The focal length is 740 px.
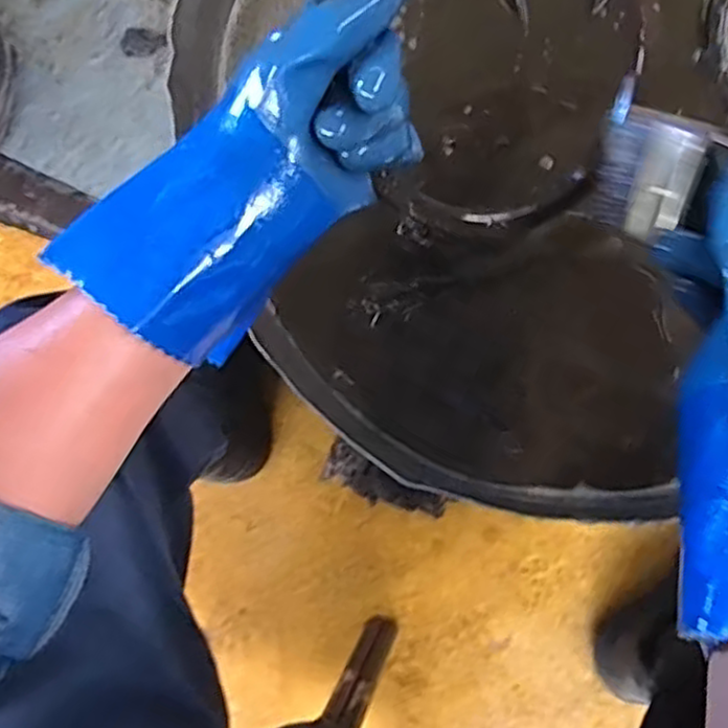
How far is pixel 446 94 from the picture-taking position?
512 millimetres

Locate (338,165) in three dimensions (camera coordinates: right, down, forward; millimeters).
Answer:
(-10, -96, 356)

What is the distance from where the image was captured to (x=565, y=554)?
775 mm

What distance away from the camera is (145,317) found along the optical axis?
0.34 meters

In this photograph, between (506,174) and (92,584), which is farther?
(506,174)

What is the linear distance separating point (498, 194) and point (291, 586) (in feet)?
1.64

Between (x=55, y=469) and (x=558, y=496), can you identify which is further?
(x=558, y=496)

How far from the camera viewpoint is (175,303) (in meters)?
0.34

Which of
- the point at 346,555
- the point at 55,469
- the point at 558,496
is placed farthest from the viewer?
the point at 346,555

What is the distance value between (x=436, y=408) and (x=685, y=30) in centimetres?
32.5

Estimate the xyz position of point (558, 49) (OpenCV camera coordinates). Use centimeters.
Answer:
(14.1, -22.7, 50.6)

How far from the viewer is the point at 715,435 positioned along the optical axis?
11.66 inches

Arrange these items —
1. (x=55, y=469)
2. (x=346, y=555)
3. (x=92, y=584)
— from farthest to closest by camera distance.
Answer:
(x=346, y=555), (x=92, y=584), (x=55, y=469)

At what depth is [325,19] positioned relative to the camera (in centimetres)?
31.6

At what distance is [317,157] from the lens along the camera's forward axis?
1.142ft

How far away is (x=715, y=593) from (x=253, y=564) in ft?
2.06

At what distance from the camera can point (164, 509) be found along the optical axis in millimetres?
466

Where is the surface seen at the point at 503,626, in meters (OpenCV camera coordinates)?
(0.151, 0.271, 0.786)

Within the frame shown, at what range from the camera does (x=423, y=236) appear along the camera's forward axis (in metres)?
0.51

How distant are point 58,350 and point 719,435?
11.20 inches

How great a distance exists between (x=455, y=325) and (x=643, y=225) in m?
0.17

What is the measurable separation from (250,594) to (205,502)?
4.27 inches
